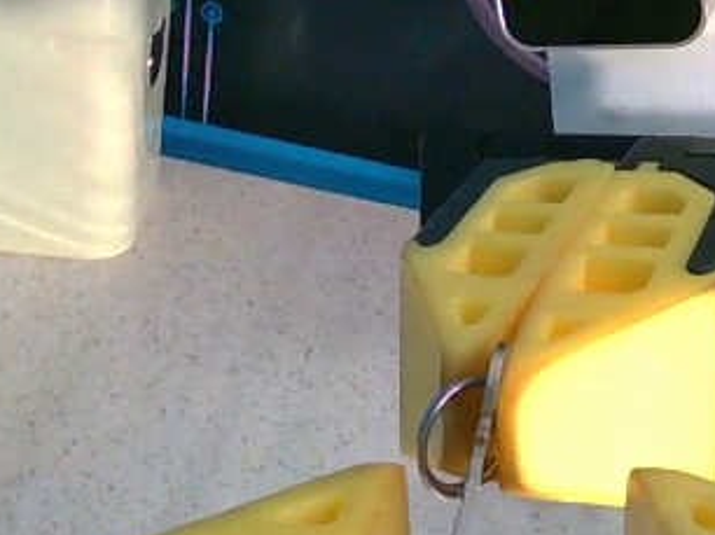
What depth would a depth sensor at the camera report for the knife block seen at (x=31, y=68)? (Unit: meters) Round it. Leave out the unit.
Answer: 0.51
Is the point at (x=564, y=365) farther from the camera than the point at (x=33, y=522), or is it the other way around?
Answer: point at (x=33, y=522)
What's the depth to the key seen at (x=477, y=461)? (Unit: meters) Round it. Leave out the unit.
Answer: 0.11
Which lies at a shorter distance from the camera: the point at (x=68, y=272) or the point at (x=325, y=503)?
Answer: point at (x=325, y=503)
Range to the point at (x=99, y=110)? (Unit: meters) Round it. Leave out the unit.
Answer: 0.53
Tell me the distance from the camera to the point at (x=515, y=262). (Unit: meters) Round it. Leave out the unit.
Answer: 0.14
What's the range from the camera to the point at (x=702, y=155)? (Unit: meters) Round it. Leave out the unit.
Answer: 0.15
